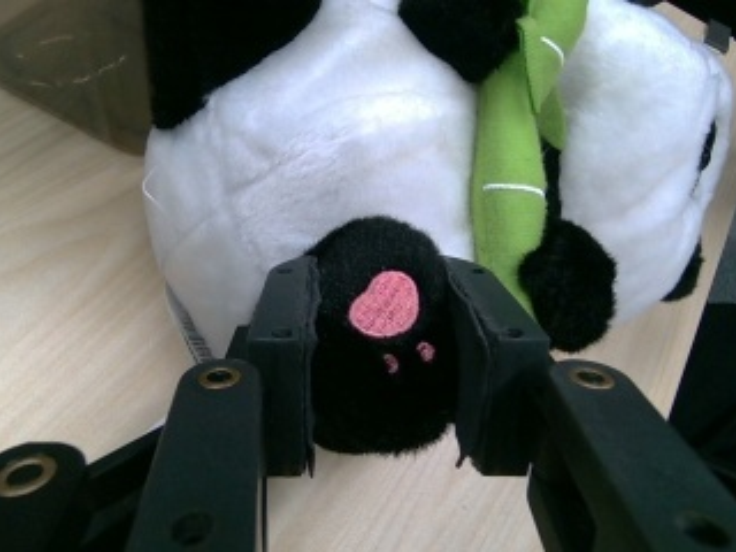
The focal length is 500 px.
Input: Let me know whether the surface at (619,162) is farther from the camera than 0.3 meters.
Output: No.
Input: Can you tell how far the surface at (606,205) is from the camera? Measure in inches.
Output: 6 inches.
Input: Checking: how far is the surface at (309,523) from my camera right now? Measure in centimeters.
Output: 17 centimeters.
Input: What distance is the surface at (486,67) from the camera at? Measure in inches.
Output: 5 inches.
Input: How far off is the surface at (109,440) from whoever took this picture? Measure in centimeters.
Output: 17 centimeters.
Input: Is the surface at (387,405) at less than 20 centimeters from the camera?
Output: Yes.
